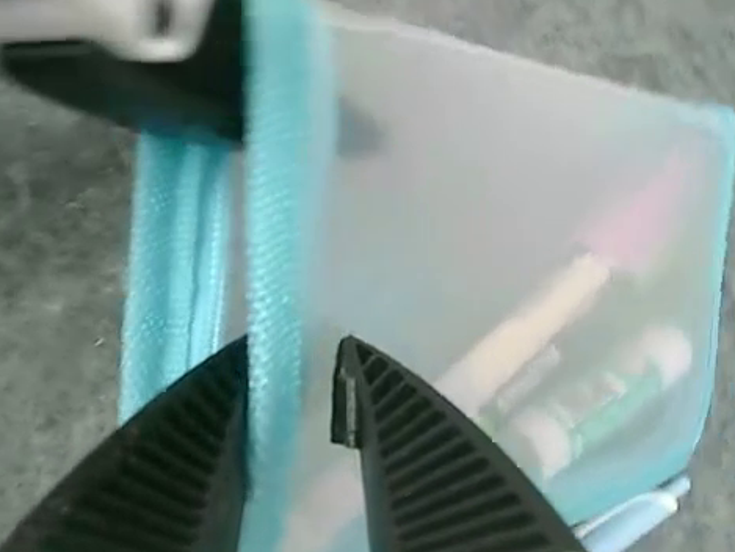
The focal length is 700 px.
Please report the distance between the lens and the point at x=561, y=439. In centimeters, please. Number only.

22.0

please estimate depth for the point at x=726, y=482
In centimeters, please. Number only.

26.2

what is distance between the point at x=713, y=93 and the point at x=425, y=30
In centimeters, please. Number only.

12.4

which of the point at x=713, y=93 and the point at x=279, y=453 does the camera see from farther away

point at x=713, y=93

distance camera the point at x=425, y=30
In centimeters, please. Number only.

22.8

